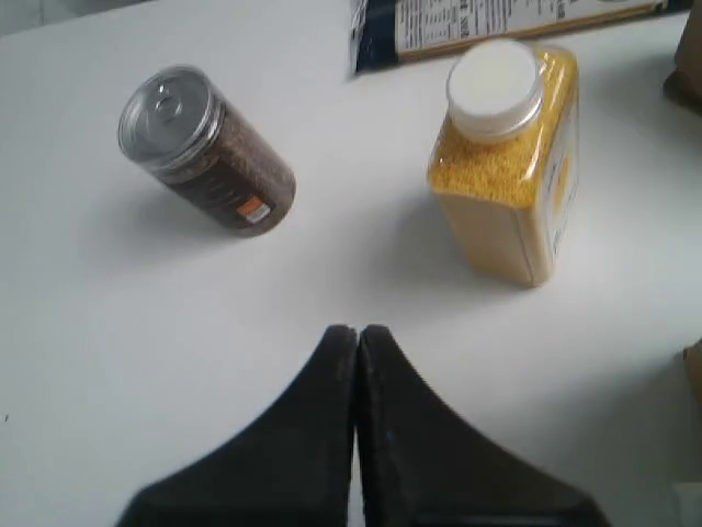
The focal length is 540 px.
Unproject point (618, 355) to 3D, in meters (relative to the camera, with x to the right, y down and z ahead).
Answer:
(0.160, 0.068, 0.326)

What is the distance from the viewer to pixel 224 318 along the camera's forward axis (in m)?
0.442

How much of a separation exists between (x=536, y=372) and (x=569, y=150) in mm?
137

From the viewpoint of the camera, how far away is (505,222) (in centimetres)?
27.1

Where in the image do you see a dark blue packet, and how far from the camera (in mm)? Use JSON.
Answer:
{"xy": [494, 22], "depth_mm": 421}

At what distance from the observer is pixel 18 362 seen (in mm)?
508

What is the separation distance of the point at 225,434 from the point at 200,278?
0.437 ft

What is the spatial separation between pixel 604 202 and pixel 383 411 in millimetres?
329

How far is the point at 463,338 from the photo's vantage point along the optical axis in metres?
0.363

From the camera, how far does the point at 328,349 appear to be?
0.102m

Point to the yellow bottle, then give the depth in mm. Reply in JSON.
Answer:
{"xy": [510, 165], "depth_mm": 252}

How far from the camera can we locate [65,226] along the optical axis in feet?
1.826

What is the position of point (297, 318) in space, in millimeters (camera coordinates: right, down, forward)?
(-40, 60, 416)

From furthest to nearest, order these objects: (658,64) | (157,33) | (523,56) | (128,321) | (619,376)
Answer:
(157,33) → (128,321) → (658,64) → (619,376) → (523,56)

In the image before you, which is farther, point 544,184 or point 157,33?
point 157,33

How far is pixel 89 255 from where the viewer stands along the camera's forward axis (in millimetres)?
528

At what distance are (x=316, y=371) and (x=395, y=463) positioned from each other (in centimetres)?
3.2

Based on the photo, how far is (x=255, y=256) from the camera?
1.488ft

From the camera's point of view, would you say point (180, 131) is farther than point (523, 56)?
Yes
